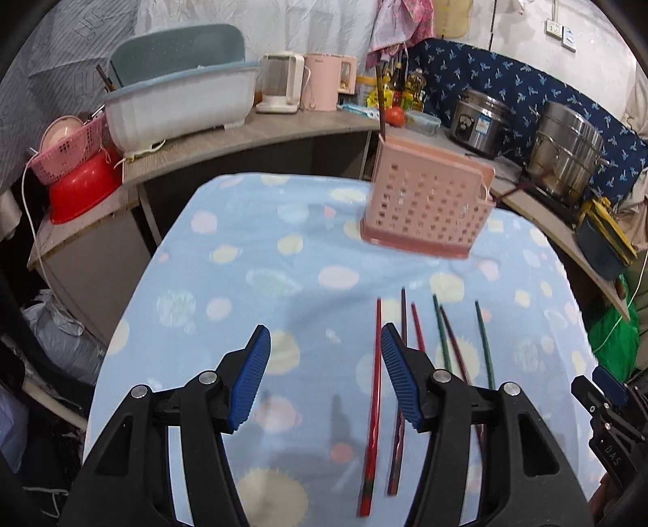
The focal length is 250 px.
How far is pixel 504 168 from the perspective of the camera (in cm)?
78.0

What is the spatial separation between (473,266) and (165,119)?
0.68m

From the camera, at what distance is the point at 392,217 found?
1.074 feet

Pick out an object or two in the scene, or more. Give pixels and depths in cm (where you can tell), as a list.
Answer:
- cloth-covered table [243, 264]: 30.9 cm
- dish tub [182, 106]: 41.3 cm
- curved counter [251, 130]: 55.3 cm
- pink perforated utensil holder [427, 205]: 30.3 cm
- red bowl [81, 191]

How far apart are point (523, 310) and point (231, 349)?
0.40 metres

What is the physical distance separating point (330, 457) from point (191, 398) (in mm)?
168

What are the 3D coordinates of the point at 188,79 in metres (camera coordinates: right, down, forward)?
(-0.295, -0.399, 0.369)

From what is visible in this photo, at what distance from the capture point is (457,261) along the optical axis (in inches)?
13.63

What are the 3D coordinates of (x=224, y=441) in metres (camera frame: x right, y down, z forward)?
(-0.087, 0.155, 0.163)

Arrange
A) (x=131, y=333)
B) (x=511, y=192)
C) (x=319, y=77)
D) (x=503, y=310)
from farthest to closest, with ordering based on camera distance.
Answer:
(x=319, y=77)
(x=511, y=192)
(x=503, y=310)
(x=131, y=333)

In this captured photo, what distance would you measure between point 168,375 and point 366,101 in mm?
1143

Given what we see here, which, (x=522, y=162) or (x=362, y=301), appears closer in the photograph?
(x=362, y=301)

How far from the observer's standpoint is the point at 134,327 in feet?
0.72

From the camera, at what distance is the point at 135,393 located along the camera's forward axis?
0.188ft

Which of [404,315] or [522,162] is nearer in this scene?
[404,315]

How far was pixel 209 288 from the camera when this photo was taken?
0.28 metres

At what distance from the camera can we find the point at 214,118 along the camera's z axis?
501 millimetres

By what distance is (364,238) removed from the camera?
36.2 centimetres
